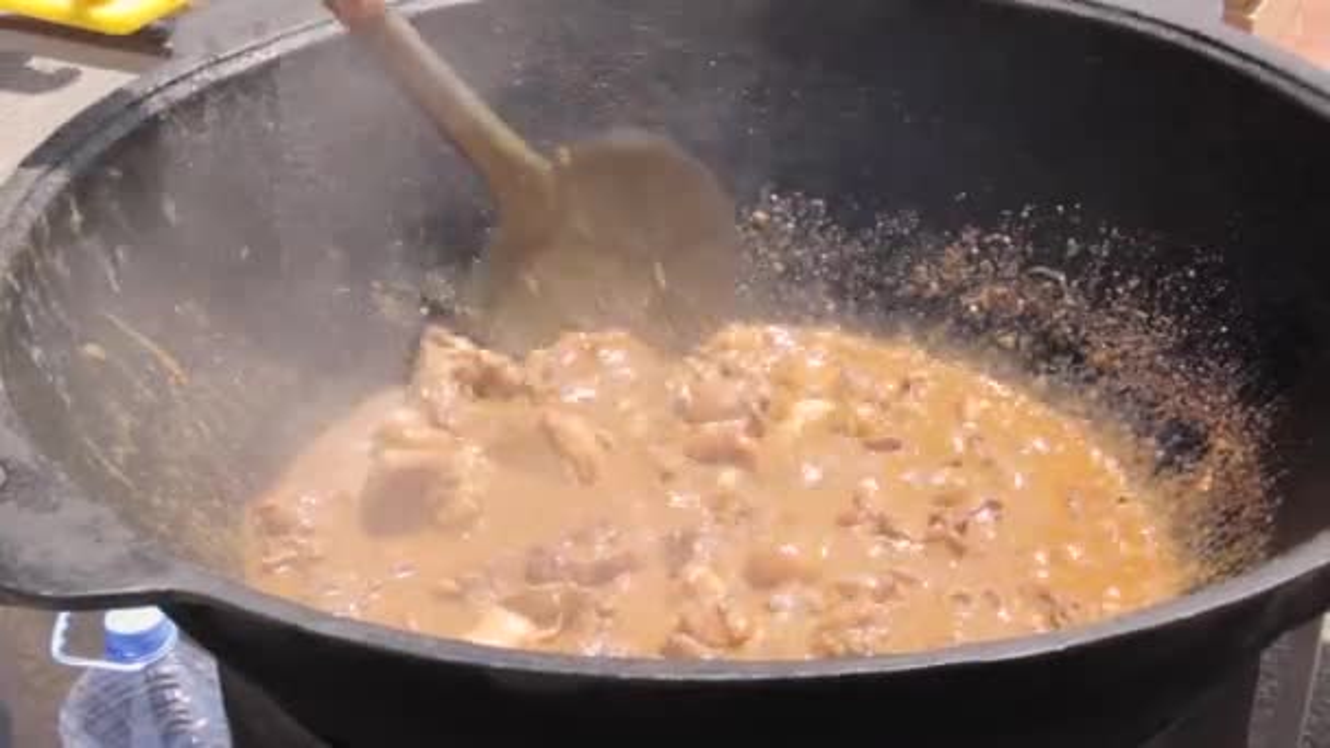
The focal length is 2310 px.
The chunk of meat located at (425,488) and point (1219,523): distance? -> 43 cm
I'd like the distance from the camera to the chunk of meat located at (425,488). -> 126 cm
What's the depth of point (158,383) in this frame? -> 119 cm
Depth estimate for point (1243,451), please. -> 125 cm
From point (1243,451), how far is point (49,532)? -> 66 cm
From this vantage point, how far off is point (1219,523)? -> 125 cm
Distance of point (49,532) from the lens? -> 89 cm
